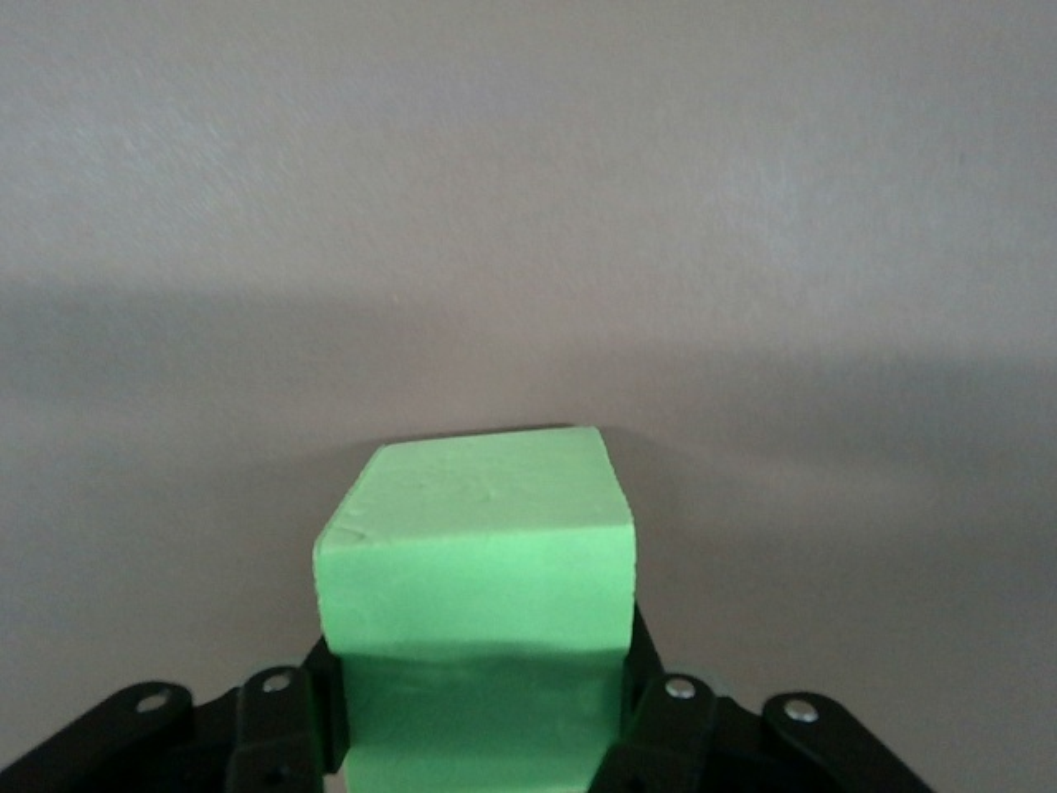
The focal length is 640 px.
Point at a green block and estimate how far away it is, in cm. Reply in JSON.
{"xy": [474, 557], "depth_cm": 11.4}
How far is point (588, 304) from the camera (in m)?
0.174
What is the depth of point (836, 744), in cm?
9.8
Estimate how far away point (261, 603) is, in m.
0.189
